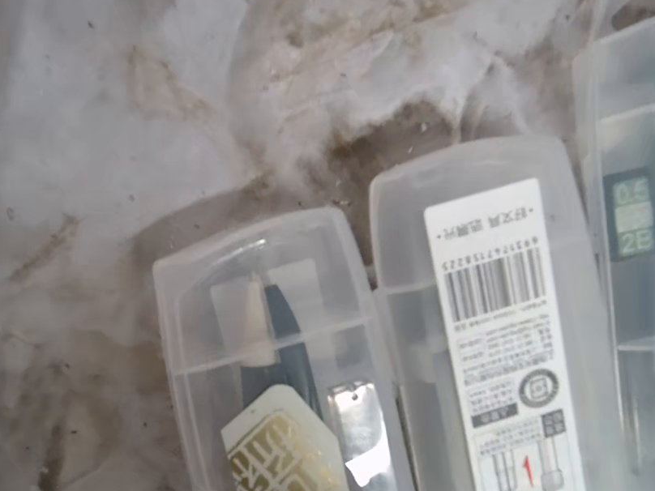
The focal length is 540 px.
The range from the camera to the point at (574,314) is 12.4cm.
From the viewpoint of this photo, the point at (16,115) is 11.0cm away.
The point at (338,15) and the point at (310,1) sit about 0.6cm from each other.
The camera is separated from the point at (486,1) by 13.5cm.
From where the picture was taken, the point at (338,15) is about 12.7cm away.
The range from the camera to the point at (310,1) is 12.5cm.
